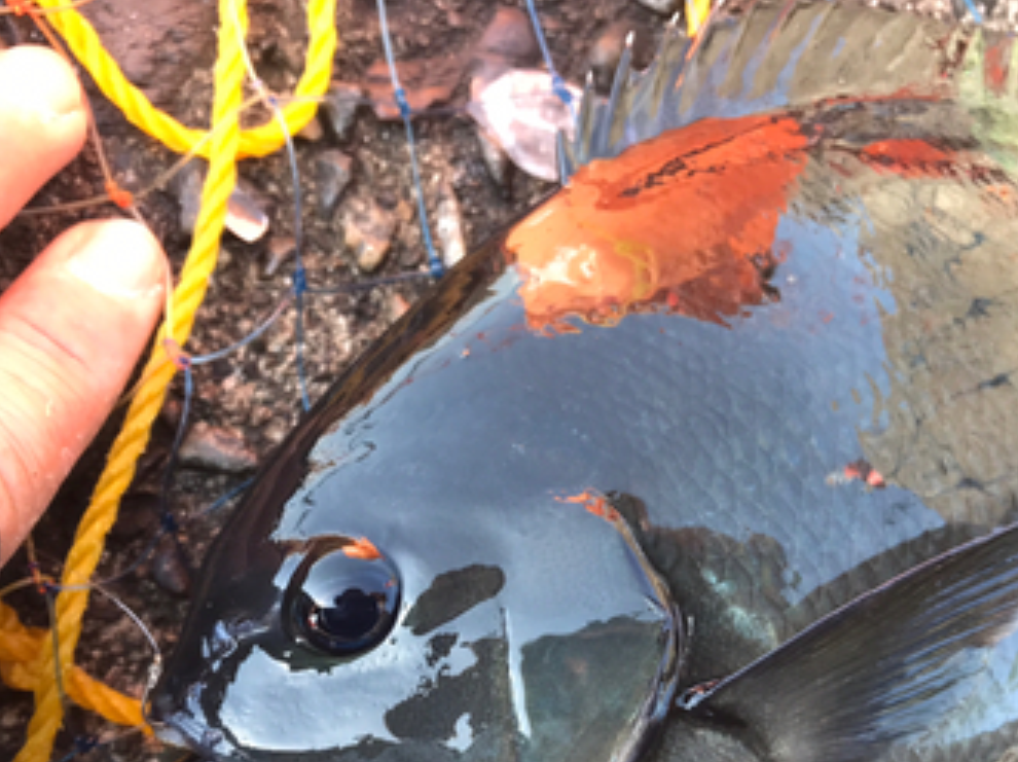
deeper object, the pebble @ column 525, row 118 vs the surface at column 522, row 704 ... pebble @ column 525, row 118
depth to the surface at column 1007, row 708 (centimeters) ... 16.1
camera-to-surface at column 686, row 377 distance (centimeters) ... 14.7
estimated depth of the surface at column 596, row 20 (centimeters) ... 21.3
line length the pebble @ column 525, row 118 to the surface at column 1007, row 708 (centimeters) ... 10.5
